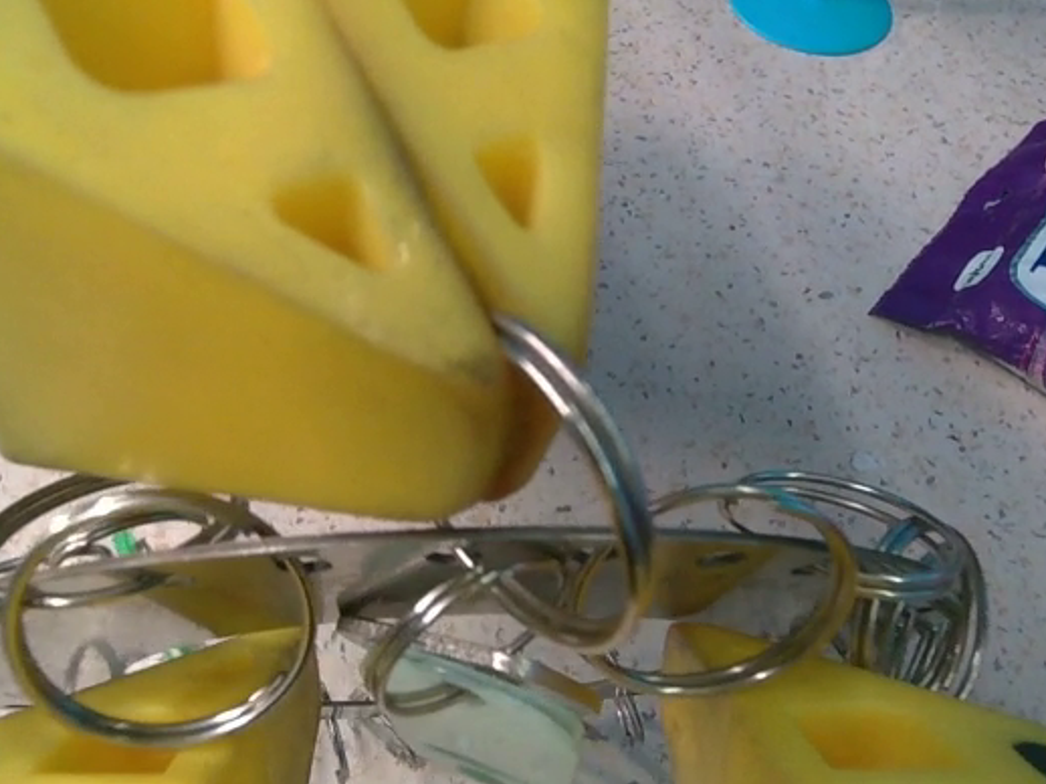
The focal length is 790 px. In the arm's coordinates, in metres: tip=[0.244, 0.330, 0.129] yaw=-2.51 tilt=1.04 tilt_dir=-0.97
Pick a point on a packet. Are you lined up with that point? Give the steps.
Packet: pixel (1020, 277)
Where the gripper would land if lowered vertically: (489, 665)
Offset right in the picture ≈ 0.180 m
Offset up in the picture ≈ 0.142 m
Picture right, in the arm's axes = (cos(yaw), sin(yaw)) = (cos(-2.51), sin(-2.51)) = (-0.807, -0.590)
Picture up, in the arm's axes = (-sin(yaw), cos(yaw)) = (0.590, -0.807)
Move = offset right × picture right + offset up × picture up = 0.180 × (-0.807, -0.590) + 0.142 × (0.590, -0.807) = (-0.061, -0.221) m
Target = tip + move = (0.244, 0.330) + (-0.061, -0.221) = (0.183, 0.109) m
Distance to move = √((-0.061)² + (-0.221)²) = 0.229 m
Lined up (within 0.02 m)? 0.229 ≥ 0.02, so no
